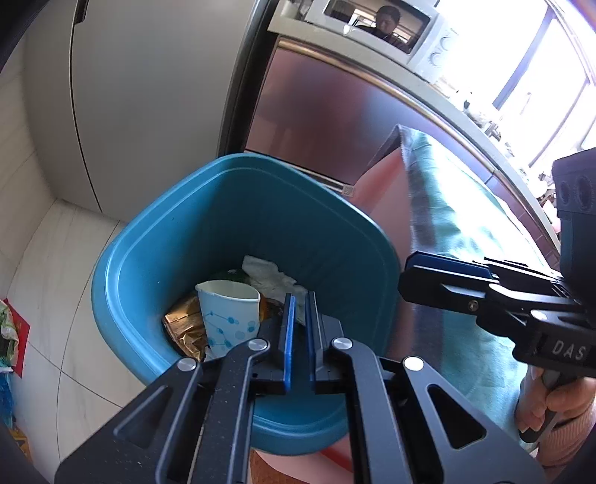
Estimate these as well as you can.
Query: From where the camera stands, is the point at (x=232, y=242) or the point at (x=466, y=323) closer?
Result: The point at (x=466, y=323)
Query: How far is the point at (x=398, y=92) from where the picture was taken in millimetres?
Result: Approx. 404 millimeters
Query: How much farther from the viewer is the point at (x=234, y=99) than the point at (x=422, y=222) in millimetres?
Result: Approx. 241 millimeters
Query: Find the difference in distance from the camera, the point at (x=168, y=100) versus the point at (x=451, y=229). [millimetres]
Result: Approx. 208 millimeters
Query: how far between the point at (x=451, y=229) and the point at (x=234, y=99)
[millimetres]
Result: Approx. 478 millimeters
